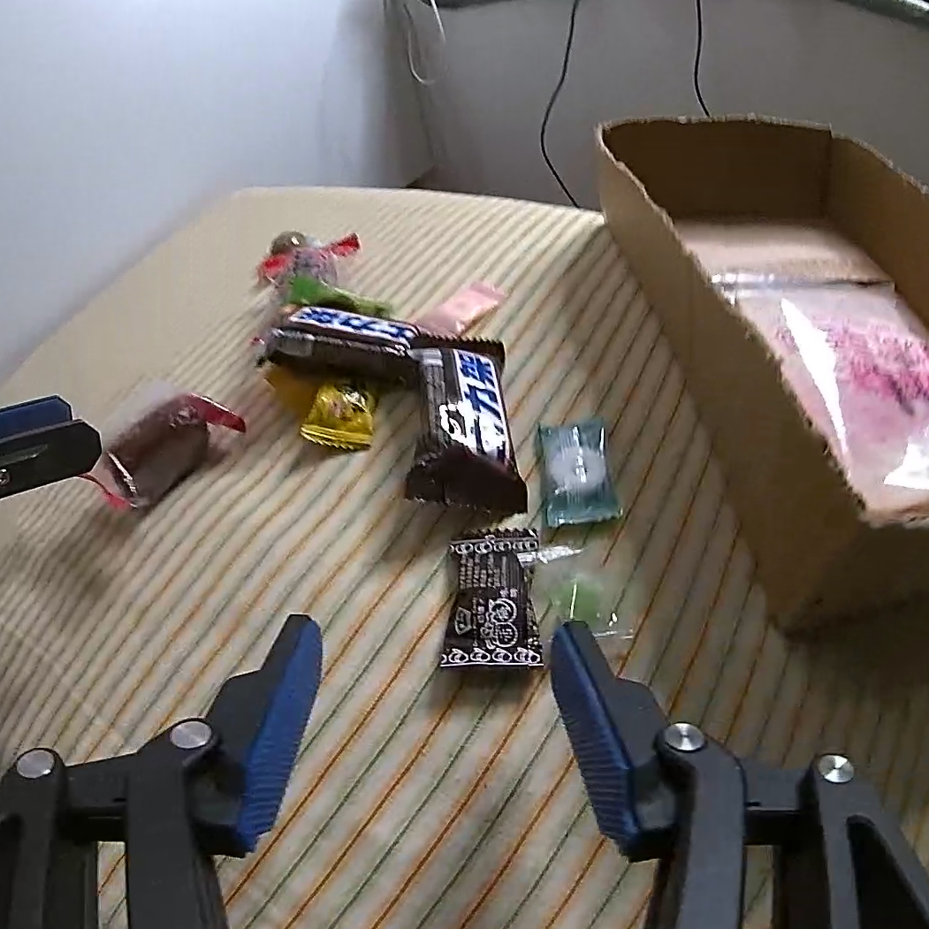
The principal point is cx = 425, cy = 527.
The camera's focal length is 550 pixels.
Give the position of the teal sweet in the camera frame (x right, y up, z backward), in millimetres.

[48, 7, -178]

